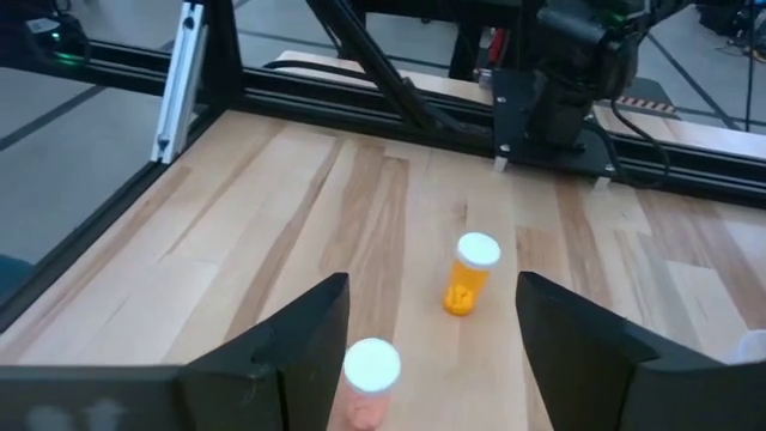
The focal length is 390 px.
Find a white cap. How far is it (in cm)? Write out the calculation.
Position in the image: (371, 363)
Edge pixels: (372, 338), (372, 394)
Apparent size = 394 - 338 = 56 px
Real size ≈ 2.5 cm
Distance = focal length × real size / apparent size = 390 × 2.5 / 56 = 17.4 cm
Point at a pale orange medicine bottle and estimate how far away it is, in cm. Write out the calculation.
Position in the image: (476, 258)
Edge pixels: (453, 268), (486, 279)
Apparent size = √((486 - 453)² + (279 - 268)²) = 35 px
Real size ≈ 2.2 cm
Distance = focal length × real size / apparent size = 390 × 2.2 / 35 = 24.5 cm
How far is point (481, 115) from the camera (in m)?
0.446
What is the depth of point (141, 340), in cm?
23.8
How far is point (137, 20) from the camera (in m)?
2.513
